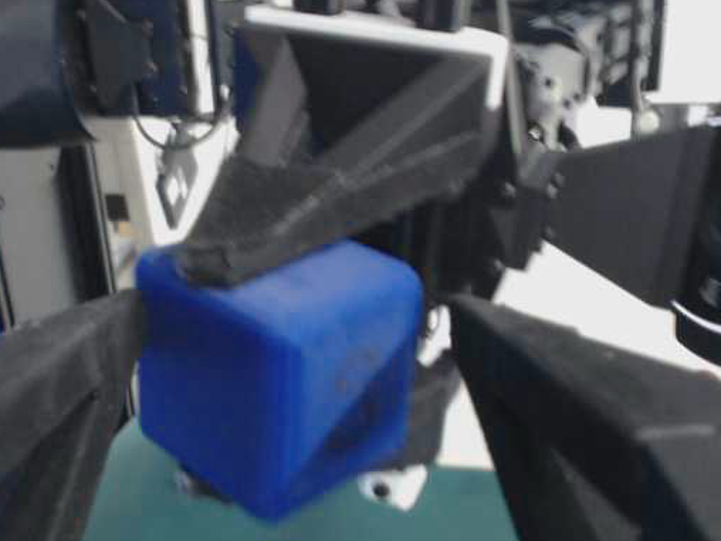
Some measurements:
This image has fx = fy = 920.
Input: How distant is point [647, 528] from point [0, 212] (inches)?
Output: About 24.1 in
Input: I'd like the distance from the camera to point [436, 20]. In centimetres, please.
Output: About 22.3 cm
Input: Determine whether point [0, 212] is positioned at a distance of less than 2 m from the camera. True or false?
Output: True
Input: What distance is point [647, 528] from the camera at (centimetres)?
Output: About 8.8 cm
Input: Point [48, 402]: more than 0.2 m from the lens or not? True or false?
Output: False
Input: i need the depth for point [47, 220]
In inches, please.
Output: About 27.8 in
